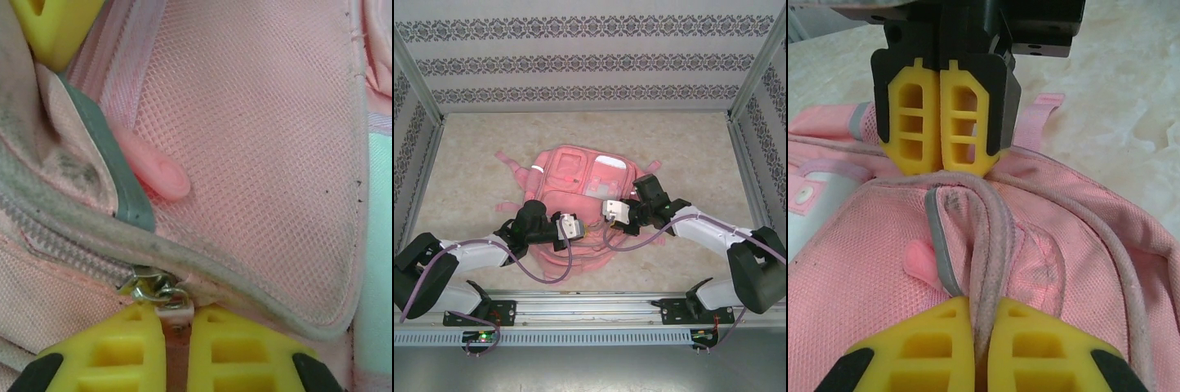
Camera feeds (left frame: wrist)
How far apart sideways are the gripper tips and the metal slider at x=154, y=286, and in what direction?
Left by 0.5 centimeters
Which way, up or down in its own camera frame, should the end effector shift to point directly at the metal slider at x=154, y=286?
Up
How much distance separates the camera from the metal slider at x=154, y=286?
7.7 centimeters
